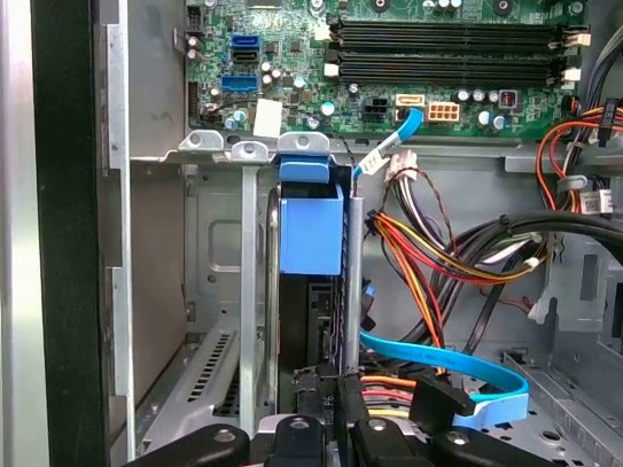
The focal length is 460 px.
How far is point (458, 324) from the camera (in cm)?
31.0
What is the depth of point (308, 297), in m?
0.162
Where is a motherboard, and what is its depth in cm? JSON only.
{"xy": [322, 34], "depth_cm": 26.7}
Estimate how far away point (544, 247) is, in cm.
25.7
